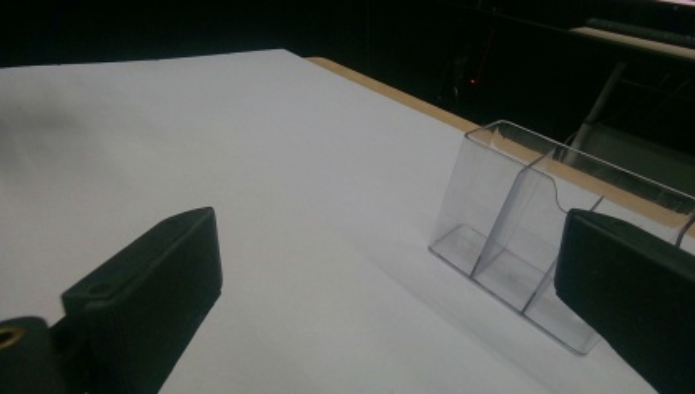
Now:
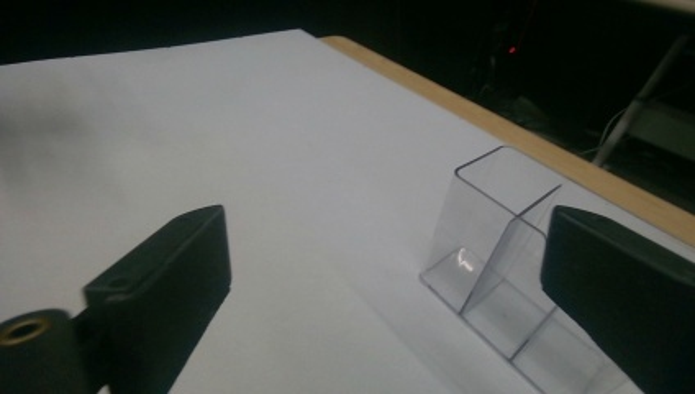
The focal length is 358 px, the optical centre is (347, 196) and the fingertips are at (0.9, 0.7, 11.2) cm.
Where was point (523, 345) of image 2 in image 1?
[530, 300]
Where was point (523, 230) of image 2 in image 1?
[529, 183]
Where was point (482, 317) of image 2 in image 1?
[491, 280]
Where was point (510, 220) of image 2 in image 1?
[519, 172]
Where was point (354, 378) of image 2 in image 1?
[381, 333]
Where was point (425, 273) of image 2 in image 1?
[433, 245]
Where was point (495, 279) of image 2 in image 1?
[496, 248]
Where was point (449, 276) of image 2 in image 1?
[456, 248]
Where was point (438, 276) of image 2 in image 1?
[446, 247]
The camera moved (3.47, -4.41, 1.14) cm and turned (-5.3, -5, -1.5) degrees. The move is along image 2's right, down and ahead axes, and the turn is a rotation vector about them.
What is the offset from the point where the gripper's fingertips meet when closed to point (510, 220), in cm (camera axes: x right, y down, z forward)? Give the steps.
Same point in image 1: (519, 172)
Lens distortion: small
Without the rotation = (519, 172) rotated by (5.3, 5, 1.5) degrees = (562, 142)
Shift in y = 142 - 220 = -78 px
Pixels from centre = 142 - 196 = -54 px
Depth = (focal length * move down - pixels from centre * move ahead) / shift = (358 * (-4.41) - (-54) * 1.14) / (-78) = (-1578.78 - (-61.56)) / (-78) = -1517.22 / (-78) = 19.5 cm
Right of the camera = (x - centre x) * depth / focal length = (510 - 347) * 19.5 / 358 = 8.9 cm
Down from the camera = (y - centre y) * depth / focal length = (220 - 196) * 19.5 / 358 = 1.3 cm
Offset = (right, down, depth) - fingertips = (8.9, 1.3, 19.5) - (0.9, 0.7, 11.2) = (8.0, 0.6, 8.3) cm
Would closing now pinch that exact spot? no
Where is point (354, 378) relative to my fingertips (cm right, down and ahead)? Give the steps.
Same point in image 1: (381, 333)
Lens distortion: small
Without the rotation = (381, 333) rotated by (5.3, 5, 1.5) degrees = (408, 299)
Shift in y = 299 - 378 = -79 px
Pixels from centre = 299 - 196 = 103 px
Depth = (focal length * move down - pixels from centre * move ahead) / shift = (358 * (-4.41) - 103 * 1.14) / (-79) = (-1578.78 - 117.42) / (-79) = -1696.2 / (-79) = 21.5 cm
Right of the camera = (x - centre x) * depth / focal length = (354 - 347) * 21.5 / 358 = 0.4 cm
Down from the camera = (y - centre y) * depth / focal length = (378 - 196) * 21.5 / 358 = 10.9 cm
Offset = (right, down, depth) - fingertips = (0.4, 10.9, 21.5) - (0.9, 0.7, 11.2) = (-0.5, 10.2, 10.3) cm
Would closing now pinch that exact spot? no
